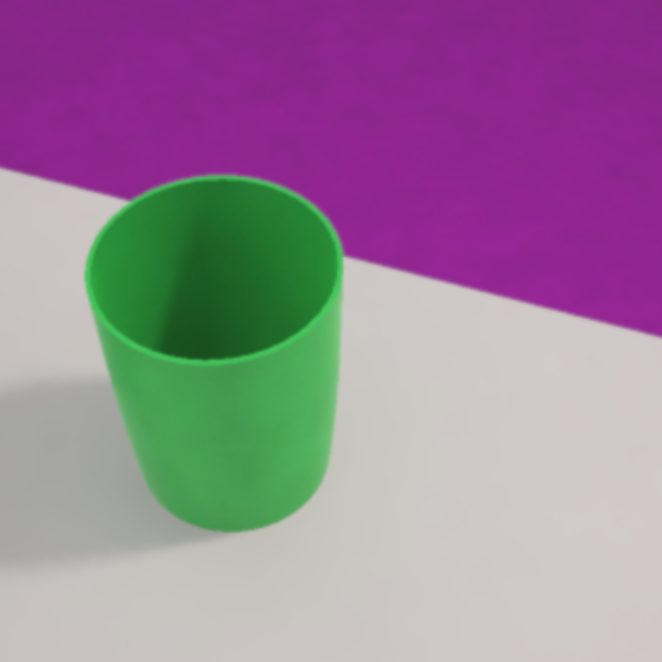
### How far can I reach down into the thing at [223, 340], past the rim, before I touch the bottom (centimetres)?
7.0

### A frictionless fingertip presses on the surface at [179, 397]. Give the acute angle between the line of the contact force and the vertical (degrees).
90

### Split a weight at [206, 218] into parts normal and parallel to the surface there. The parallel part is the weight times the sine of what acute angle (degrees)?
90

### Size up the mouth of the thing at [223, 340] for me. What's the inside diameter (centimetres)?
5.7

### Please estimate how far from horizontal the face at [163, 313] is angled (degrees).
89

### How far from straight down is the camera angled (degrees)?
40

